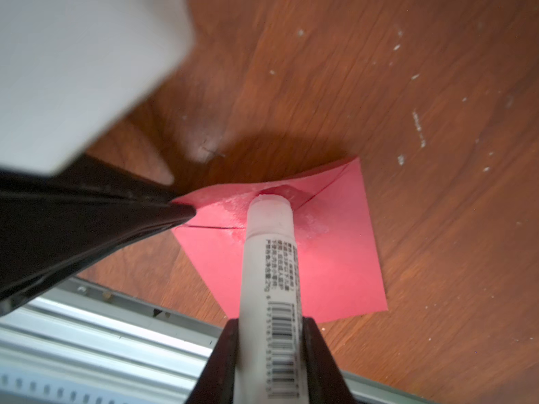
In this picture, the red envelope is left of the gripper or right?
[1] right [2] left
1
How close are the fingertips to the white glue stick, distance-wise?
[1] 4.5 centimetres [2] 2.8 centimetres
2
How much distance separates the camera from the red envelope?
[1] 10.6 centimetres [2] 15.9 centimetres [3] 35.4 centimetres [4] 23.7 centimetres
2
